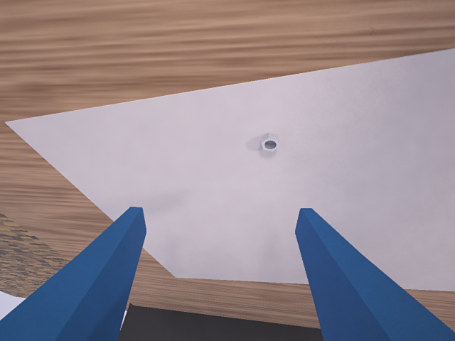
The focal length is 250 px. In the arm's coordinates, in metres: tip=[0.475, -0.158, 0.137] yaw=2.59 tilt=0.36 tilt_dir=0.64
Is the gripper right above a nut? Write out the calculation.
Nut: at (270, 145)
Spot straight below the gripper: (232, 154)
Offset right in the image ≈ 0.024 m
Offset up in the image ≈ 0.013 m
Image right, in the arm's axes = (cos(yaw), sin(yaw)) = (cos(2.59), sin(2.59)) = (-0.852, 0.524)
Image up, in the arm's axes = (-sin(yaw), cos(yaw)) = (-0.524, -0.852)
Move = offset right * image right + offset up * image up = 0.024 * (-0.852, 0.524) + 0.013 * (-0.524, -0.852) = (-0.027, 0.002) m
Goal = tip + move = (0.475, -0.158) + (-0.027, 0.002) = (0.448, -0.156) m
Length of the move = sqrt((-0.027)^2 + 0.002^2) = 0.027 m
Lined up (within 0.02 m)? 0.027 >= 0.02, so no
